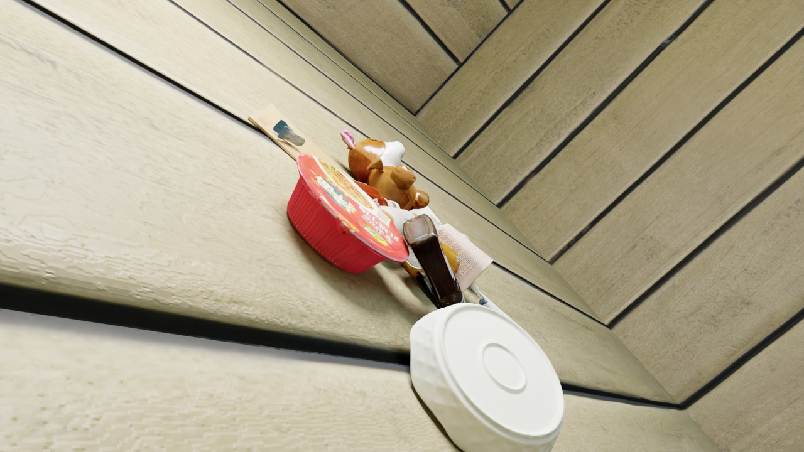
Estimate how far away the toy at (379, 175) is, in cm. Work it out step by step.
Edge pixels: (341, 131), (428, 204)
Real size ≈ 22.2 cm
Size in pixels = sqrt((428 - 341)^2 + (204 - 131)^2) = 114 px
Focal length ≈ 580 px
Depth = focal length * real size / size in pixels = 580 * 22.2 / 114 = 112.9 cm
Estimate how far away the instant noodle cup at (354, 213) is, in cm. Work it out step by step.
Edge pixels: (298, 155), (404, 261)
Real size ≈ 19.5 cm
Size in pixels = sqrt((404 - 298)^2 + (261 - 155)^2) = 150 px
Depth = focal length * real size / size in pixels = 580 * 19.5 / 150 = 75.4 cm
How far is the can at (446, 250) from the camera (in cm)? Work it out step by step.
Edge pixels: (405, 262), (458, 258)
Real size ≈ 8.5 cm
Size in pixels = sqrt((458 - 405)^2 + (262 - 258)^2) = 53 px
Depth = focal length * real size / size in pixels = 580 * 8.5 / 53 = 93.0 cm
